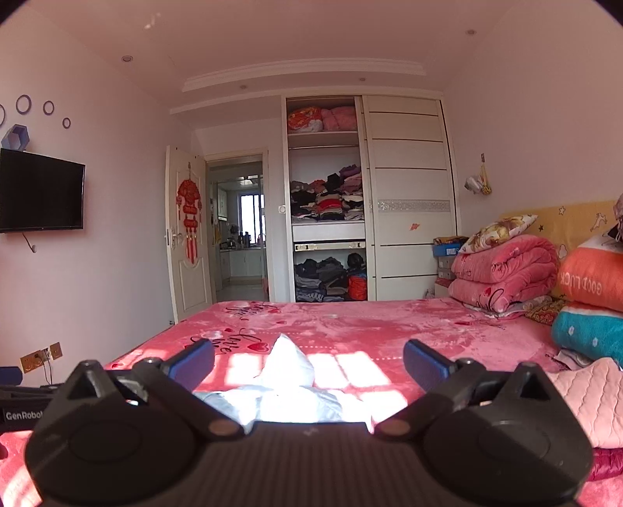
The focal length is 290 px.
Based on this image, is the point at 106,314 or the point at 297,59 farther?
the point at 297,59

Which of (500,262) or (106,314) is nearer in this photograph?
(500,262)

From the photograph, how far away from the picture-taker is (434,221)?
243.8cm

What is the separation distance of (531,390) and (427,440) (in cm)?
4.8

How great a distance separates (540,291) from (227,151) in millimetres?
3072

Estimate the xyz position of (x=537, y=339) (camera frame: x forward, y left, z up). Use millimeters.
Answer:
(740, -760, -219)

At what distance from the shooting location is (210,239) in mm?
3178

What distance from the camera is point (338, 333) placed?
1.049 metres

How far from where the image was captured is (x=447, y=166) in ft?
7.753

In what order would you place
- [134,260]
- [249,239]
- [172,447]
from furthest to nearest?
[249,239]
[134,260]
[172,447]

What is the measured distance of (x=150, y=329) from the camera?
2133 mm

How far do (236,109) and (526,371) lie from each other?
10.099ft

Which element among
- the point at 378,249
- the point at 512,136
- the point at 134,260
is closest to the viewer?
the point at 512,136

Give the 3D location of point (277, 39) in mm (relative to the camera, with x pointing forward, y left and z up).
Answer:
(1643, 252, 1740)

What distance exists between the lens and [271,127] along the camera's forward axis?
2834 millimetres

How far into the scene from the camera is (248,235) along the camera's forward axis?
13.371 ft

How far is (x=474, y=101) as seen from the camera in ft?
5.810

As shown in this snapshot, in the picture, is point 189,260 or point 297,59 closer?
point 297,59

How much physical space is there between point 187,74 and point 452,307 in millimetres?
2643

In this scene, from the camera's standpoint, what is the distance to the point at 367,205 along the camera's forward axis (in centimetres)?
248.0

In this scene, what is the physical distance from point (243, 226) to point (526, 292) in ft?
12.072

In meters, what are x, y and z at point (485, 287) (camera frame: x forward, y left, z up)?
(1.180, -0.812, -0.063)

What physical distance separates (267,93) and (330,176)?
3.383 ft
